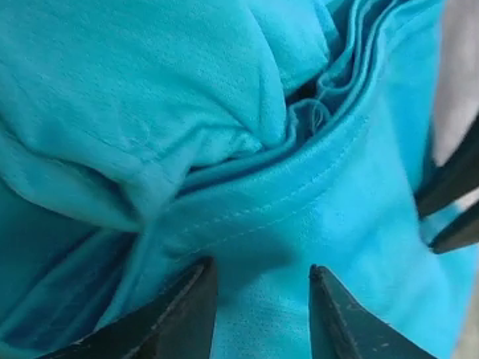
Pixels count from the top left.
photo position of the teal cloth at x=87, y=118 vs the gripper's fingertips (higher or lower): higher
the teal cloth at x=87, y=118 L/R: left
